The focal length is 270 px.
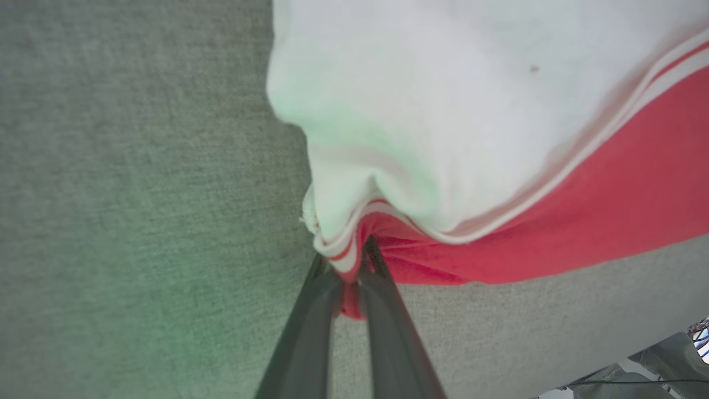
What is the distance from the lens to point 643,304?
0.515ft

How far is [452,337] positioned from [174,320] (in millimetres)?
116

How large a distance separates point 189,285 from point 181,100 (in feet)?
0.191

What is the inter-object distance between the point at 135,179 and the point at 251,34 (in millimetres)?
52

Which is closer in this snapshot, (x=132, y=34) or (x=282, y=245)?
(x=132, y=34)

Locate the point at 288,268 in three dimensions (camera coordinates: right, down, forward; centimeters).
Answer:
(-2.2, 2.6, 9.4)

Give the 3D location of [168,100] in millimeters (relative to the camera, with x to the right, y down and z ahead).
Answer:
(-49, -25, 72)

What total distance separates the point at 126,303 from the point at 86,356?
29mm

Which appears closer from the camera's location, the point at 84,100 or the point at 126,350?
the point at 84,100

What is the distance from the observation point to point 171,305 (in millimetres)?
90

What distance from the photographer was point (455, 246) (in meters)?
0.099

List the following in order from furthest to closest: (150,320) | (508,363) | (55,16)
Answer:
(508,363), (150,320), (55,16)

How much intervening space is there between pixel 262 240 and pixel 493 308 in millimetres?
109

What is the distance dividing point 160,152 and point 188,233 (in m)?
0.025

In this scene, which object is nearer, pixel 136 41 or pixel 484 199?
pixel 136 41

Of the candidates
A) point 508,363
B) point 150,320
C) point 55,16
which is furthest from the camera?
point 508,363

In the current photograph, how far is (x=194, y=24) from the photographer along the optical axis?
0.068 metres

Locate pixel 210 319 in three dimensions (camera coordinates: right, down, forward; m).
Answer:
(-0.049, 0.045, 0.095)

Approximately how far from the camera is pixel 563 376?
0.171 metres

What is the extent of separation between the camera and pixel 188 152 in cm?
7.6

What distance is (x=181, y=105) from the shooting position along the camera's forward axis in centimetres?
7.3

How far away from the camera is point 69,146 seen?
0.070 metres

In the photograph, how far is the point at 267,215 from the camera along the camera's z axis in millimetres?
87
